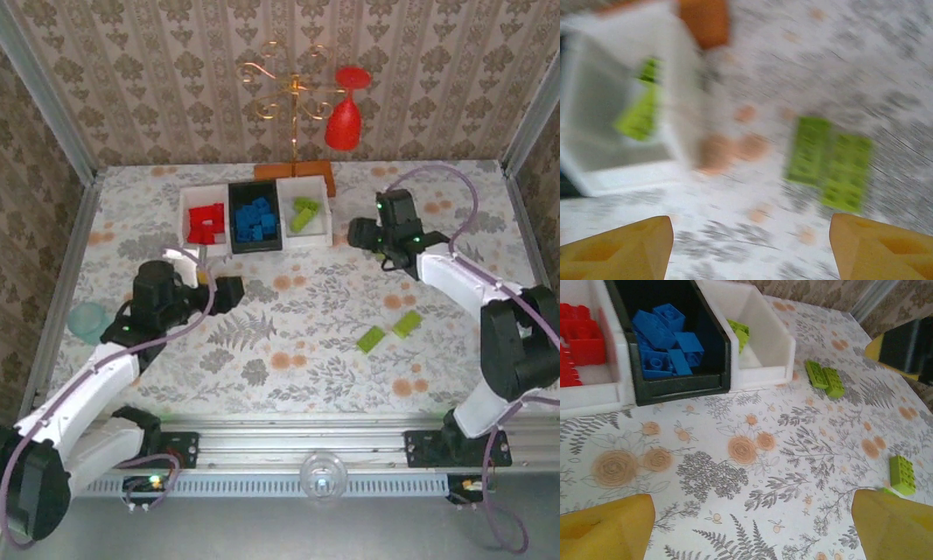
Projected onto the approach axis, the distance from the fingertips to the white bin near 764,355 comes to 343 millimetres.
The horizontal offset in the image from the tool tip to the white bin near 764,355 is 25 millimetres to the right.
